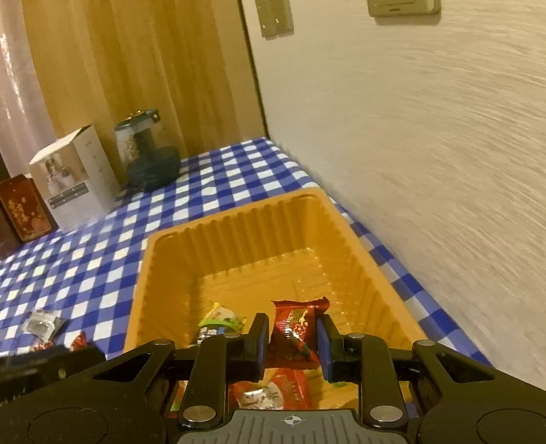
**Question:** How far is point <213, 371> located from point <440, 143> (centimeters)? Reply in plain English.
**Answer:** The distance is about 22.2 cm.

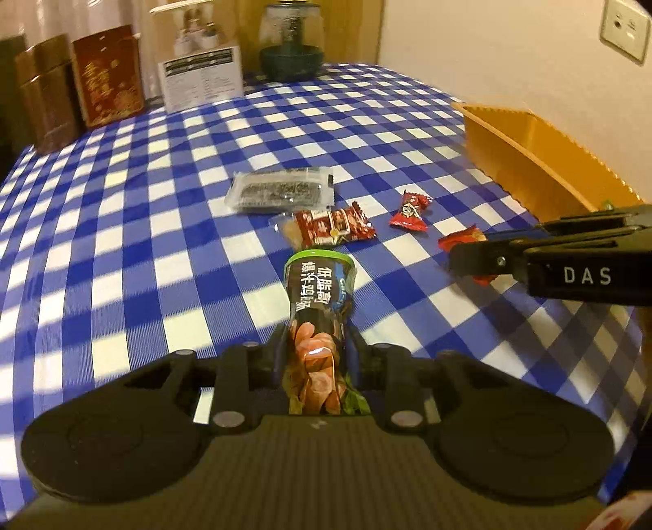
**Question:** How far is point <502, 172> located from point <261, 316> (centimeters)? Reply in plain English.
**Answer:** The distance is about 29.0 cm.

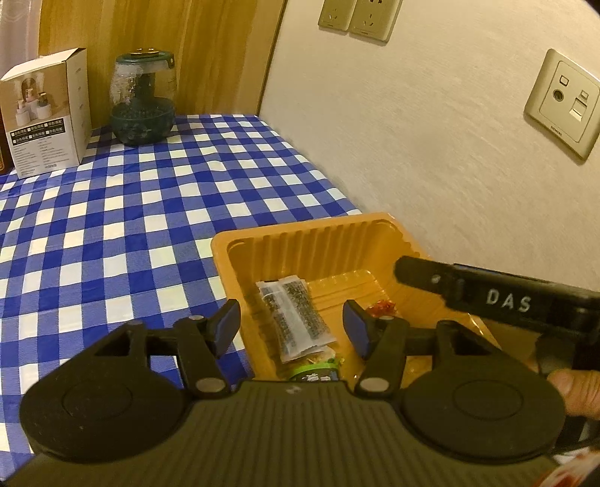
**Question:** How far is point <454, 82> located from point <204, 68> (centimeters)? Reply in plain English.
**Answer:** The distance is about 47.5 cm.

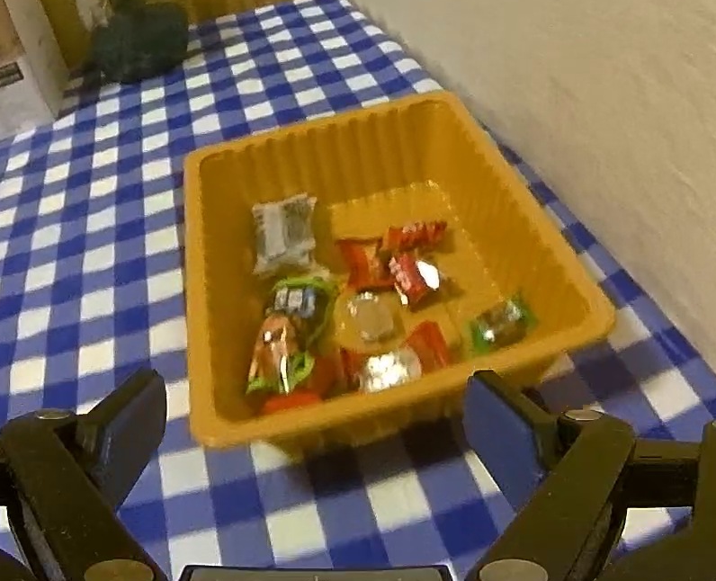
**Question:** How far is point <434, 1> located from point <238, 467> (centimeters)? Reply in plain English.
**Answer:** The distance is about 45.6 cm.

